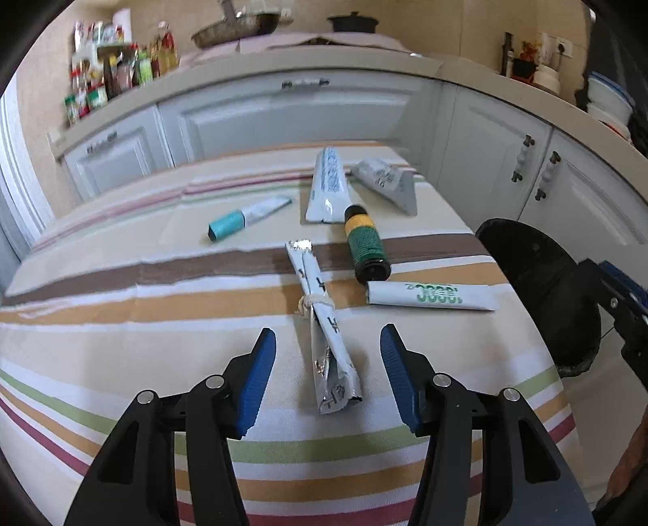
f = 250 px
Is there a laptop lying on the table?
No, there isn't.

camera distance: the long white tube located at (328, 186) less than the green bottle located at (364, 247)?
No.

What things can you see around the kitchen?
Tubes, a small bottle, a tablecloth, cabinets, a pan, jars and bowls.

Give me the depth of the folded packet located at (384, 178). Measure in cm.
22.0

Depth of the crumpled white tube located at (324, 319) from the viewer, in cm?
13.0

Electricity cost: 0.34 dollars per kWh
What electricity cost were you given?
The electricity cost I was given is 0.34 dollars per kWh.

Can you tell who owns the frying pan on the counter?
I can't tell who owns it from a photo.

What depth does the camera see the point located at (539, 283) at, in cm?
34.2

